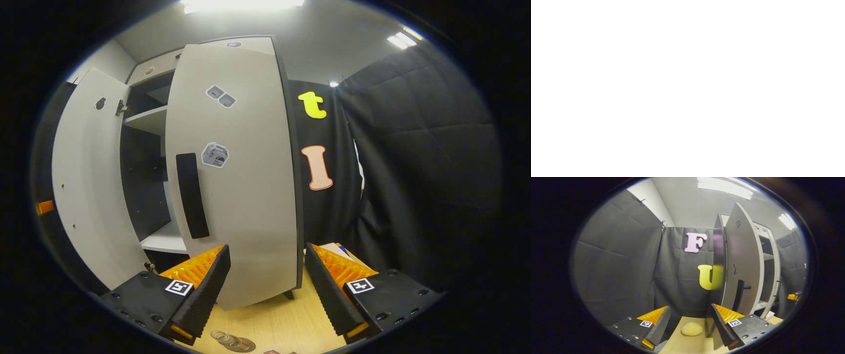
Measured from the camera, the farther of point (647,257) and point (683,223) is point (683,223).
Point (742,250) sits 0.242 meters from the camera.
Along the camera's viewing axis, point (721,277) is 0.420 meters out.
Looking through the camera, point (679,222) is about 2.413 meters away.
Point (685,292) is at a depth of 0.879 meters.
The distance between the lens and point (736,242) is 0.285 meters.
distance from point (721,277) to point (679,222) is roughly 2.788 meters
